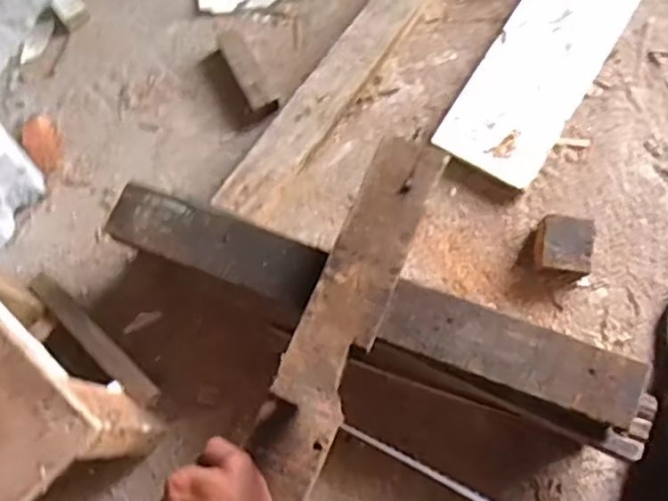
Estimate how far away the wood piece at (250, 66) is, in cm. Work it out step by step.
Endpoints: (226, 30), (267, 105)
Actual span ~ 10.2 cm
Span in the image = sqrt((267 - 226)**2 + (105 - 30)**2) = 85 px
Focal length ~ 670 px
Depth = focal length * actual span / span in the image = 670 * 10.2 / 85 = 80.4 cm
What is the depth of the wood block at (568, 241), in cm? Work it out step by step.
Endpoints: (534, 239), (593, 248)
Actual span ~ 6.3 cm
Span in the image = sqrt((593 - 534)**2 + (248 - 239)**2) = 60 px
Depth = focal length * actual span / span in the image = 670 * 6.3 / 60 = 70.3 cm
